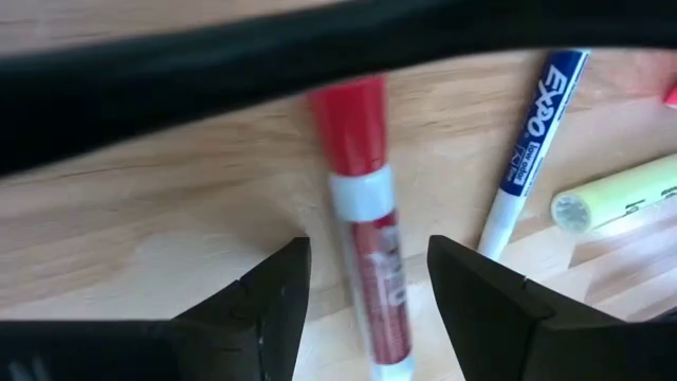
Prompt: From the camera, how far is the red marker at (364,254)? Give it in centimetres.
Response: 9.1cm.

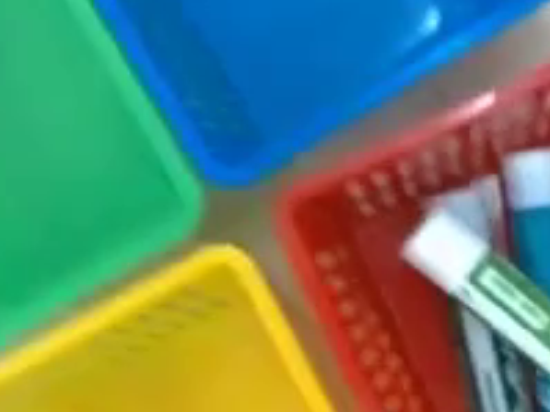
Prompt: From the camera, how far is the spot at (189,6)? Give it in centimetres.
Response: 28.7cm.

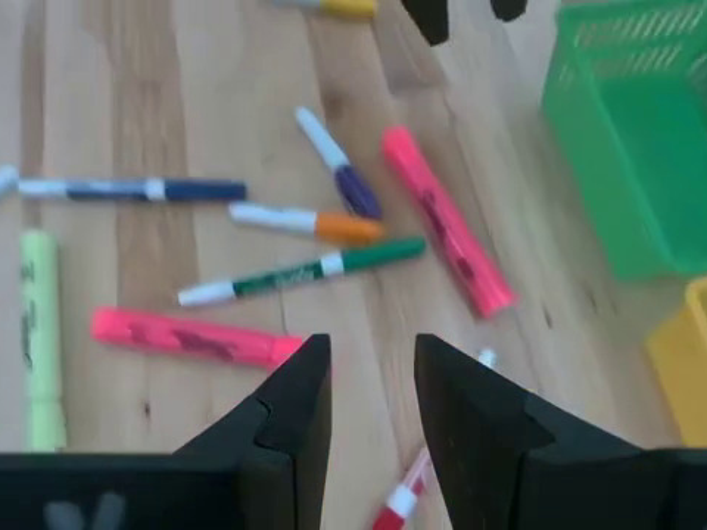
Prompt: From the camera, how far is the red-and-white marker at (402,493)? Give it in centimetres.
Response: 22.0cm.

